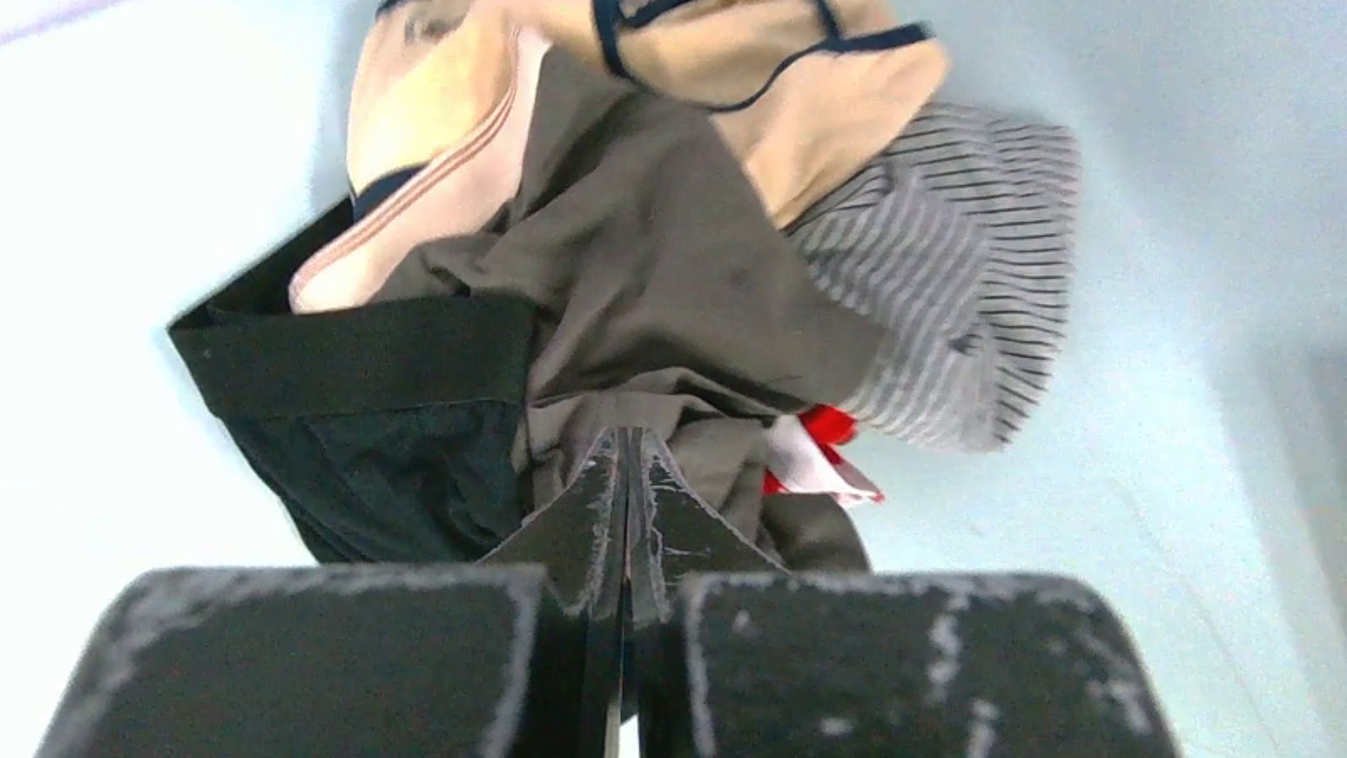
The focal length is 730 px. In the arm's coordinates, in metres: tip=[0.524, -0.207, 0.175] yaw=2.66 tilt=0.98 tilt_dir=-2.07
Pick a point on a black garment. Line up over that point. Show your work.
Black garment: at (364, 397)
Spot straight below the gripper: (622, 439)
Offset right in the image ≈ -0.092 m
Offset up in the image ≈ 0.016 m
Image right, in the arm's axes = (cos(yaw), sin(yaw)) = (cos(2.66), sin(2.66)) = (-0.886, 0.463)
Image up, in the arm's axes = (-sin(yaw), cos(yaw)) = (-0.463, -0.886)
Move = offset right × image right + offset up × image up = -0.092 × (-0.886, 0.463) + 0.016 × (-0.463, -0.886) = (0.074, -0.057) m
New position = tip + move = (0.524, -0.207) + (0.074, -0.057) = (0.598, -0.264) m
Distance to move = √(0.074² + (-0.057)²) = 0.093 m
Lined up already (within 0.02 m)? 0.093 ≥ 0.02, so no
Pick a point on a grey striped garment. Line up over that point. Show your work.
Grey striped garment: at (934, 244)
Spot straight below the gripper: (622, 439)
Offset right in the image ≈ 0.113 m
Offset up in the image ≈ 0.071 m
Image right, in the arm's axes = (cos(yaw), sin(yaw)) = (cos(2.66), sin(2.66)) = (-0.886, 0.463)
Image up, in the arm's axes = (-sin(yaw), cos(yaw)) = (-0.463, -0.886)
Move = offset right × image right + offset up × image up = 0.113 × (-0.886, 0.463) + 0.071 × (-0.463, -0.886) = (-0.133, -0.011) m
New position = tip + move = (0.524, -0.207) + (-0.133, -0.011) = (0.391, -0.218) m
Distance to move = √((-0.133)² + (-0.011)²) = 0.133 m
Lined up already (within 0.02 m)? 0.133 ≥ 0.02, so no
